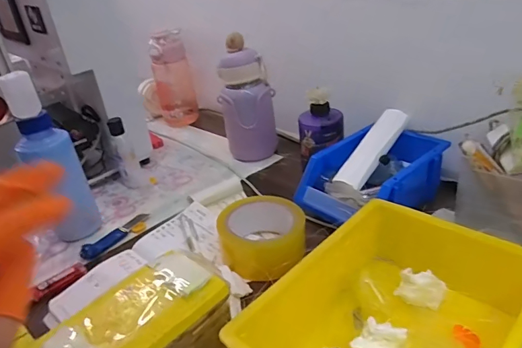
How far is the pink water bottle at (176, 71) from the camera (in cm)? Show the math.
Edge pixels: (163, 30), (182, 126)
Actual size ≈ 20.6 cm
Size in the image = √((182 − 163)² + (126 − 30)²) = 98 px
Focal length ≈ 420 px
Distance = focal length × actual size ÷ size in the image = 420 × 20.6 ÷ 98 = 88.3 cm
